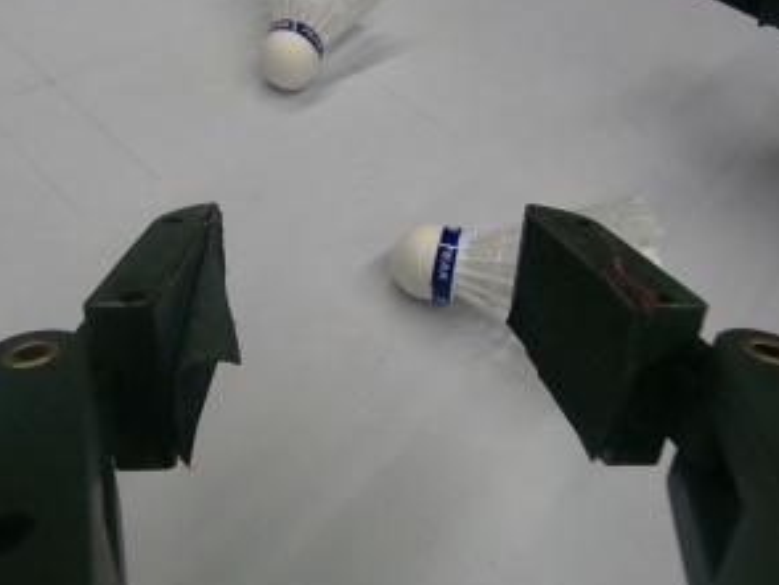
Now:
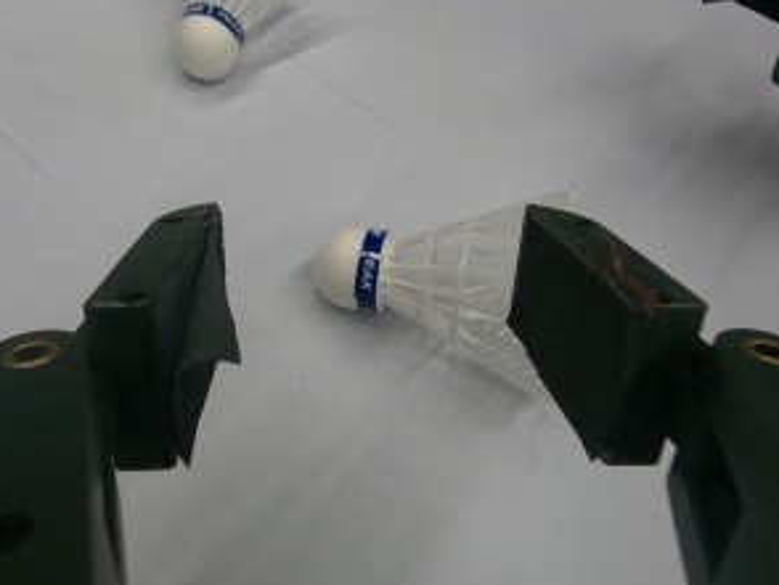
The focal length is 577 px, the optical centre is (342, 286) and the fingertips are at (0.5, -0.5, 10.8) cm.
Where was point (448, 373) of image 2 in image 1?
[511, 362]
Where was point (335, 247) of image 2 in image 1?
[413, 240]
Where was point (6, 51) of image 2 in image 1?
[110, 59]
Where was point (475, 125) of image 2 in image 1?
[534, 138]
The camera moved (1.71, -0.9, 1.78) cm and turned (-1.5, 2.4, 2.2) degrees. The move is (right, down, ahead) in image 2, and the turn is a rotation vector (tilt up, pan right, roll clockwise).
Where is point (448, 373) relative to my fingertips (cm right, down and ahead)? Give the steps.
In image 1: (511, 362)
Lens distortion: small
Corrected for the turn = (511, 362) rotated by (1.5, -2.4, -2.2) degrees = (487, 340)
Parallax in x = 487 - 448 = 39 px
Pixels from centre = 487 - 342 = 145 px
Depth = (focal length * move right - pixels from centre * move ahead) / parallax = (577 * 1.71 - 145 * 1.78) / 39 = (986.67 - 258.1) / 39 = 728.57 / 39 = 18.7 cm
Right of the camera = (x - centre x) * depth / focal length = (448 - 342) * 18.7 / 577 = 3.4 cm
Down from the camera = (y - centre y) * depth / focal length = (373 - 286) * 18.7 / 577 = 2.8 cm
Offset = (right, down, depth) - fingertips = (3.4, 2.8, 18.7) - (0.5, -0.5, 10.8) = (2.9, 3.3, 7.9) cm
Between the fingers? no
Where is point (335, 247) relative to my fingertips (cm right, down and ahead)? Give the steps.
In image 1: (413, 240)
Lens distortion: small
Corrected for the turn = (413, 240) rotated by (1.5, -2.4, -2.2) degrees = (387, 223)
Parallax in x = 387 - 335 = 52 px
Pixels from centre = 387 - 342 = 45 px
Depth = (focal length * move right - pixels from centre * move ahead) / parallax = (577 * 1.71 - 45 * 1.78) / 52 = (986.67 - 80.1) / 52 = 906.57 / 52 = 17.4 cm
Right of the camera = (x - centre x) * depth / focal length = (335 - 342) * 17.4 / 577 = -0.2 cm
Down from the camera = (y - centre y) * depth / focal length = (247 - 286) * 17.4 / 577 = -1.2 cm
Offset = (right, down, depth) - fingertips = (-0.2, -1.2, 17.4) - (0.5, -0.5, 10.8) = (-0.7, -0.7, 6.6) cm
Between the fingers? no
